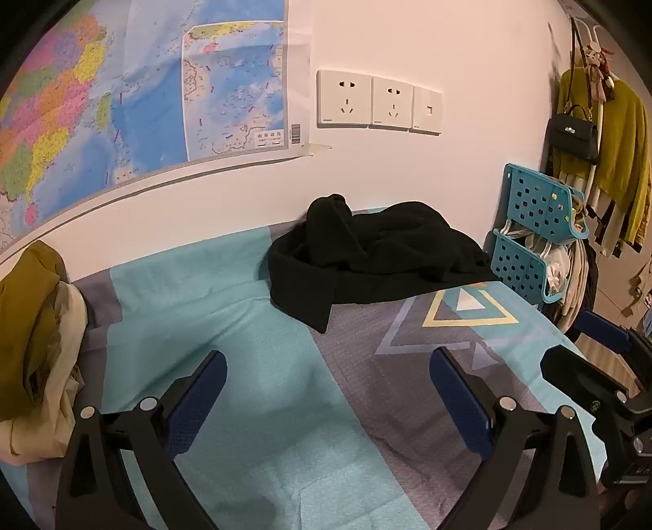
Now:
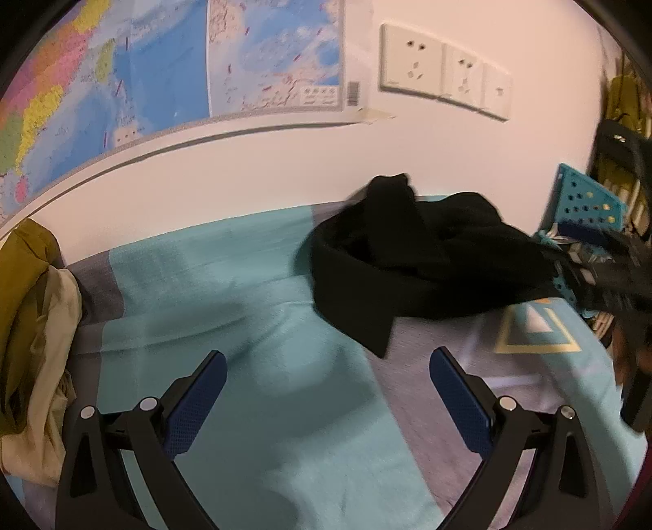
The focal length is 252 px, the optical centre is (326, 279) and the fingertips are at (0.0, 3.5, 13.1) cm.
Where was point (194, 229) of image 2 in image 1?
[179, 249]
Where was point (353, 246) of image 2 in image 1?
[299, 253]
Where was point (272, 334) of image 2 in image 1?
[239, 322]
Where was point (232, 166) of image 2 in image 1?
[207, 198]
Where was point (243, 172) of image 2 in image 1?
[215, 203]
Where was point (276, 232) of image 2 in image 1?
[243, 249]
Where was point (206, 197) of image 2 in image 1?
[187, 223]
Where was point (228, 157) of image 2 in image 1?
[204, 192]
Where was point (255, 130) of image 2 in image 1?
[222, 169]
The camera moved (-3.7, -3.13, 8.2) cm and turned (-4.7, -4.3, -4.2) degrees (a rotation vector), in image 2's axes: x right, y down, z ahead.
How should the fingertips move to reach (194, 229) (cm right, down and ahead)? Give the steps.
Same point in image 1: (179, 249)
Lens distortion: too large to triangulate
Estimated depth ≈ 29.9 cm
Right of the camera ≈ -17.7 cm
Down from the camera ≈ -6.8 cm
From the fingertips = (right, down, depth) - fingertips = (-17.7, -6.8, 29.9) - (0.0, 3.5, 13.1) = (-17.7, -10.3, 16.8) cm
Between the fingers? no
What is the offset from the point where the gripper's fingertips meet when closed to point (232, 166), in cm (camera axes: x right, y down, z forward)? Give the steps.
Same point in image 1: (207, 198)
Lens distortion: too large to triangulate
Estimated depth ≈ 27.2 cm
Right of the camera ≈ -11.6 cm
Down from the camera ≈ -14.0 cm
From the fingertips = (right, down, depth) - fingertips = (-11.6, -14.0, 27.2) - (0.0, 3.5, 13.1) = (-11.6, -17.5, 14.1) cm
Between the fingers? no
